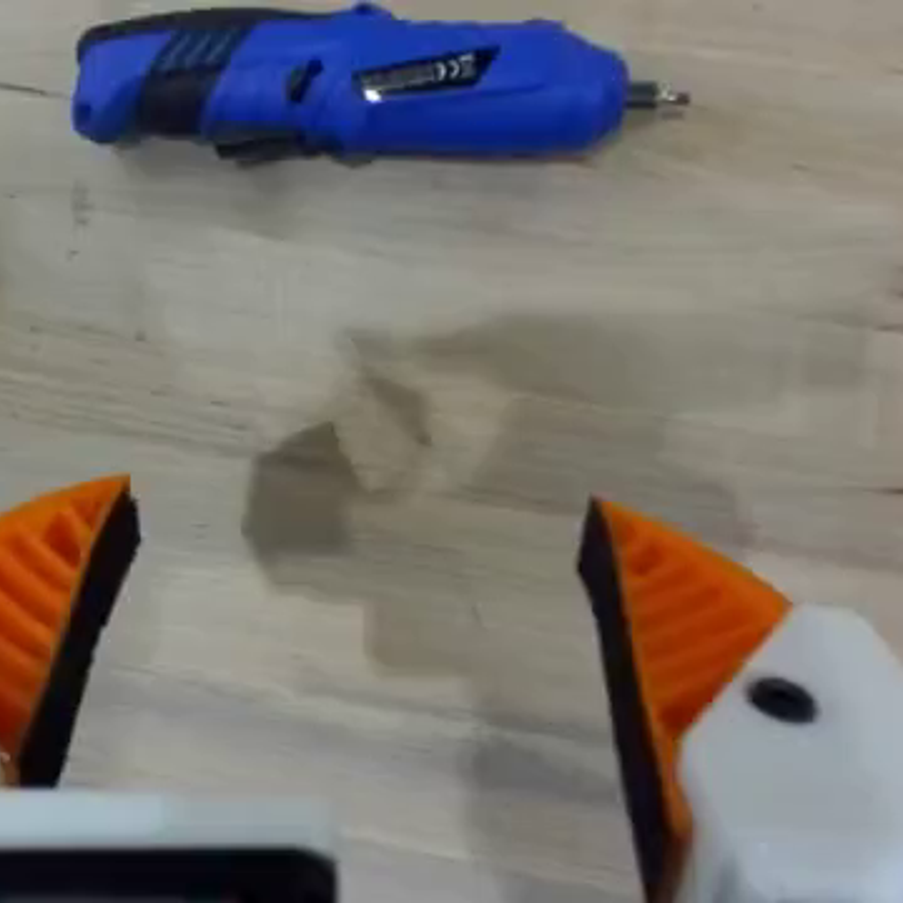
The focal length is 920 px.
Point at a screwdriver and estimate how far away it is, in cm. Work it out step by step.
Location: (349, 89)
Edges: (73, 87), (627, 77)
Apparent size = sqrt((627 - 73)**2 + (87 - 77)**2) = 554 px
True size ~ 20.1 cm
Depth = focal length * true size / apparent size = 920 * 20.1 / 554 = 33.4 cm
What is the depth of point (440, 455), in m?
0.369
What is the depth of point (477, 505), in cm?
36.9
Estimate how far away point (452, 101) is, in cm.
32.2
